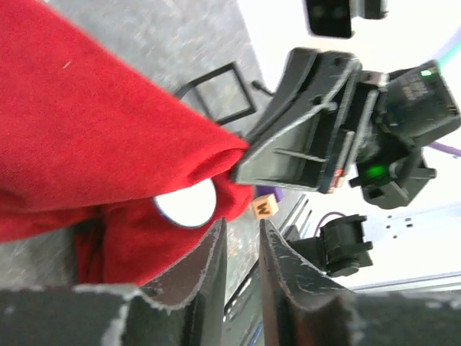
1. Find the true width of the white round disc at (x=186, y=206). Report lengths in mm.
about 22 millimetres
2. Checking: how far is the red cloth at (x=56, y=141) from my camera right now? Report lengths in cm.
about 16.6 centimetres
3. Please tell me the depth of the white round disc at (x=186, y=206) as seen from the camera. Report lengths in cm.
about 18.2 centimetres
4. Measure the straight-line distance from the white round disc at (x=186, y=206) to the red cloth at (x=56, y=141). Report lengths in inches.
about 2.9 inches
